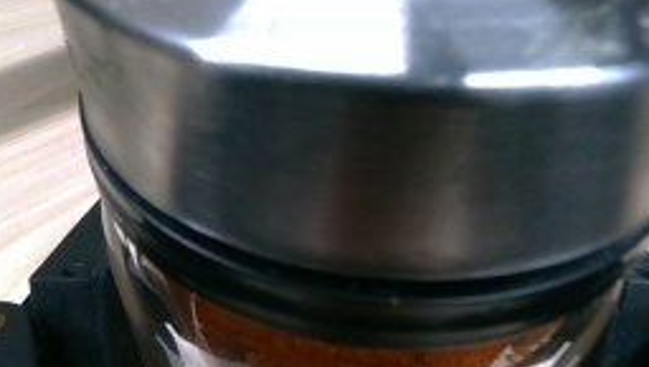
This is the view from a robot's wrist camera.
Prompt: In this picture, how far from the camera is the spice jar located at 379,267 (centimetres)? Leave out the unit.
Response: 5.1

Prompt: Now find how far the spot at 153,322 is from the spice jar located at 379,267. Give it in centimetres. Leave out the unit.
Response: 3.1

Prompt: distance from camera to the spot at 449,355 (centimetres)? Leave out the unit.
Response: 5.7

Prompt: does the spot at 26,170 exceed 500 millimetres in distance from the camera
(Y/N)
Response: N.

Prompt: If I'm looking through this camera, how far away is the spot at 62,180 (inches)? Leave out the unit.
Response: 8.0

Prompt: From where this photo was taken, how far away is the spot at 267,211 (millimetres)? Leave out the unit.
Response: 48

